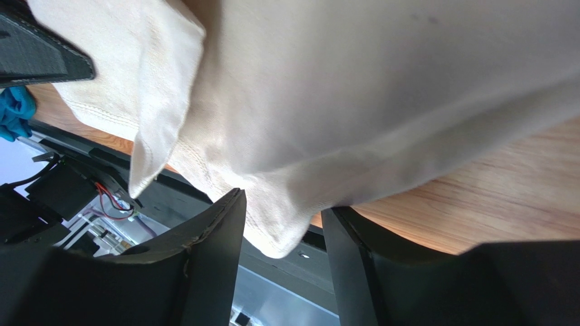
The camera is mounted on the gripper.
**Question:** So is the cloth seen at column 357, row 94 left of the fingers, or right of them?
(A) left (B) right
**Answer:** B

